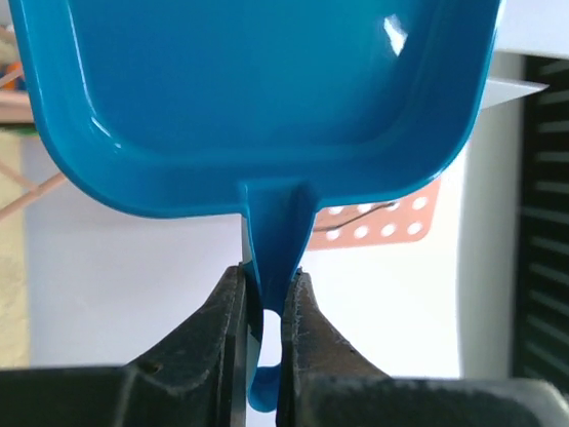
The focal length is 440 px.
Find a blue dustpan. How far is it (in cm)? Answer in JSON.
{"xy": [238, 91], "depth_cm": 12.8}
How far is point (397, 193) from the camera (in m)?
0.127
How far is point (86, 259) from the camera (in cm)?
86.6
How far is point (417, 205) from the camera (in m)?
0.657
